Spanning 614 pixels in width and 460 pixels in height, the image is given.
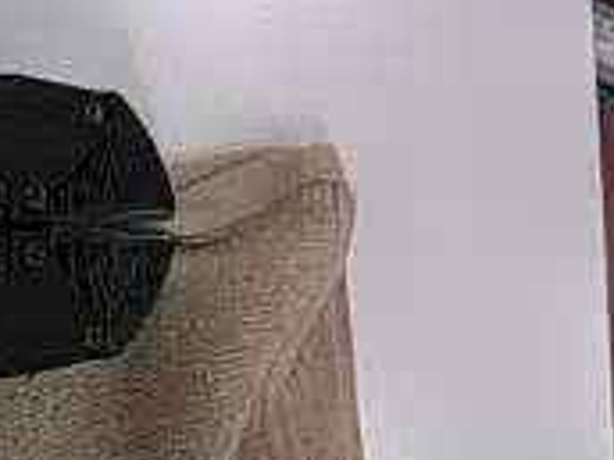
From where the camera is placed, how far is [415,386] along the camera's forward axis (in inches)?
11.66

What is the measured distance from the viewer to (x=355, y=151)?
0.901 ft

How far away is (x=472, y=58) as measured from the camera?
315 mm

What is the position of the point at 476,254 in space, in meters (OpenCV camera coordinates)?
(0.072, 0.010, 0.318)

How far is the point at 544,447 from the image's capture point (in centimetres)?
35.1

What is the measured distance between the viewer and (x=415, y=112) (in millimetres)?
294

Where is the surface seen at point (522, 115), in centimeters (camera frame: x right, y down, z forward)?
(9.7, -5.1, 33.7)

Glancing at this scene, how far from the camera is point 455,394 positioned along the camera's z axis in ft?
1.02

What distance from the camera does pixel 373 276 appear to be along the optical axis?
0.28 metres

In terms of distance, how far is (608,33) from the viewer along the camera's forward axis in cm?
178.9

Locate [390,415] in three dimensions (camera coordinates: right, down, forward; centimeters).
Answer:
(3.2, 6.9, 28.8)

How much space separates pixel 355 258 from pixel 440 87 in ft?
0.26

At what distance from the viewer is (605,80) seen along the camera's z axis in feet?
5.99

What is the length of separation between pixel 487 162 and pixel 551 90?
0.200 ft
